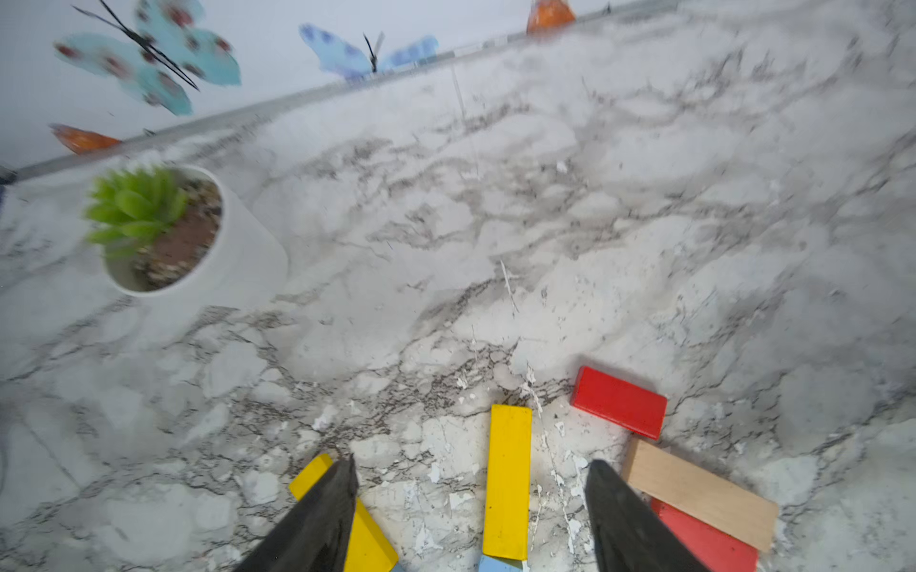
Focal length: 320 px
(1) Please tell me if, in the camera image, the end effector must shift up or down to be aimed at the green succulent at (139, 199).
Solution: up
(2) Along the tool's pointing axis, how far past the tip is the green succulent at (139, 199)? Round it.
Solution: about 14cm
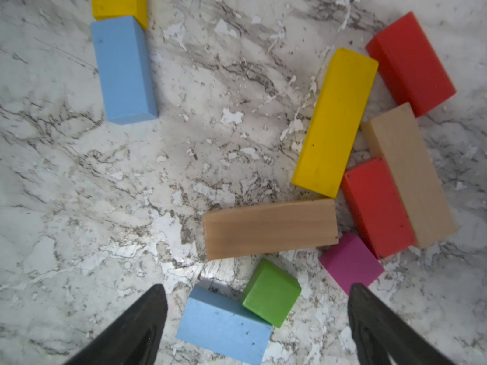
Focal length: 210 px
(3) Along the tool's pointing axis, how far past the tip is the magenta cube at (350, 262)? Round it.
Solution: about 4cm
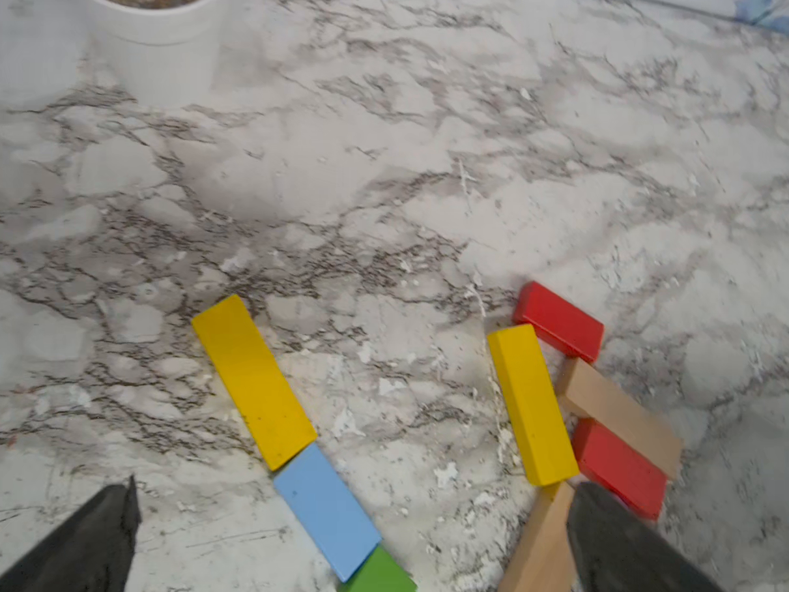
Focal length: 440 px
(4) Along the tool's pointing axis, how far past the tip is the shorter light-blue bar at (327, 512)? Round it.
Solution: about 9cm
